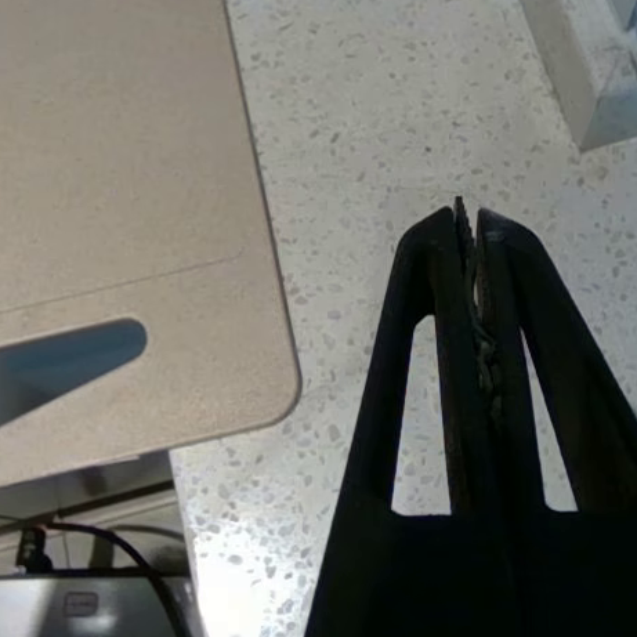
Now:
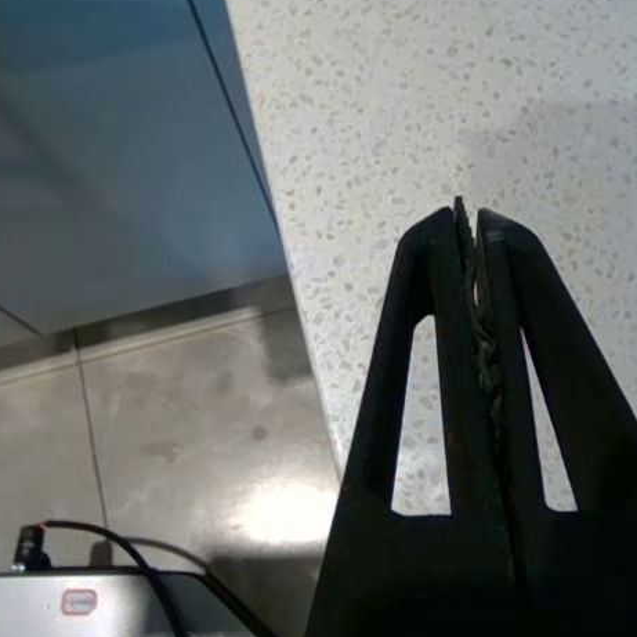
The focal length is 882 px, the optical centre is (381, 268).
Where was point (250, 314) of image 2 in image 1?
hidden
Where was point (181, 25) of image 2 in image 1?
hidden
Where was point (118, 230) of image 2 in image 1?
hidden
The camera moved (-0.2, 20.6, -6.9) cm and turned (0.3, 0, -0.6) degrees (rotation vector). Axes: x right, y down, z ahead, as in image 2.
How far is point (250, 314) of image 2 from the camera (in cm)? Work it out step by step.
In image 1: hidden, so can't triangulate
Depth ≈ 120.1 cm
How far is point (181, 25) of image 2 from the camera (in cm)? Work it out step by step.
In image 1: hidden, so can't triangulate
Depth ≈ 57.7 cm
